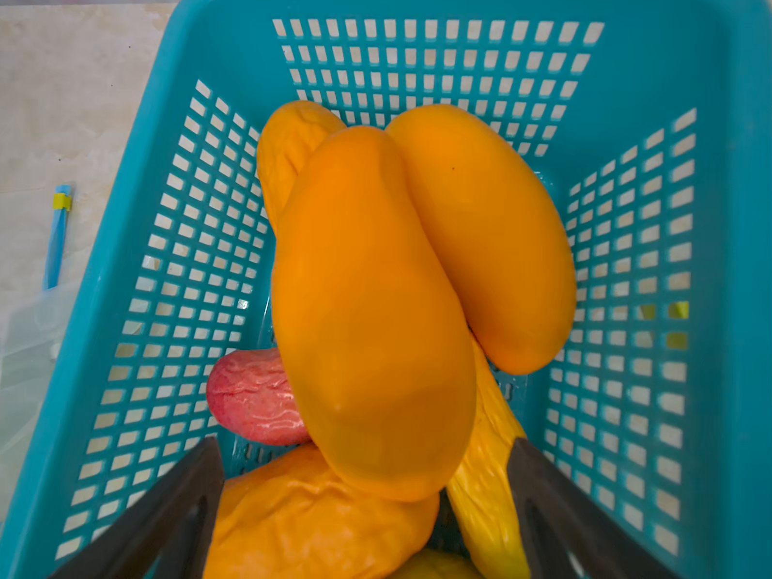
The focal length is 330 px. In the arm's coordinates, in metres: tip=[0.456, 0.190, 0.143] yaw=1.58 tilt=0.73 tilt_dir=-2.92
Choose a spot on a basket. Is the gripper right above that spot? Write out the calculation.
Basket: pixel (745, 198)
Spot straight below the gripper: (379, 448)
Offset right in the picture ≈ 0.125 m
Offset up in the picture ≈ 0.078 m
Picture right, in the arm's axes = (cos(yaw), sin(yaw)) = (cos(1.58), sin(1.58)) = (-0.009, 1.000)
Picture up, in the arm's axes = (-sin(yaw), cos(yaw)) = (-1.000, -0.009)
Move = offset right × picture right + offset up × picture up = 0.125 × (-0.009, 1.000) + 0.078 × (-1.000, -0.009) = (-0.079, 0.124) m
New position = tip + move = (0.456, 0.190) + (-0.079, 0.124) = (0.377, 0.314) m
Length of the move = √((-0.079)² + 0.124²) = 0.147 m
Lined up (within 0.02 m)? 0.147 ≥ 0.02, so no
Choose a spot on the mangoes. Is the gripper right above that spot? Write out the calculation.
Mangoes: pixel (368, 308)
Spot straight below the gripper: (379, 448)
Offset right in the picture ≈ -0.003 m
Offset up in the picture ≈ 0.043 m
Picture right, in the arm's axes = (cos(yaw), sin(yaw)) = (cos(1.58), sin(1.58)) = (-0.009, 1.000)
Picture up, in the arm's axes = (-sin(yaw), cos(yaw)) = (-1.000, -0.009)
Move = offset right × picture right + offset up × picture up = -0.003 × (-0.009, 1.000) + 0.043 × (-1.000, -0.009) = (-0.043, -0.003) m
New position = tip + move = (0.456, 0.190) + (-0.043, -0.003) = (0.413, 0.187) m
Length of the move = √((-0.043)² + (-0.003)²) = 0.043 m
Lined up (within 0.02 m)? 0.043 ≥ 0.02, so no
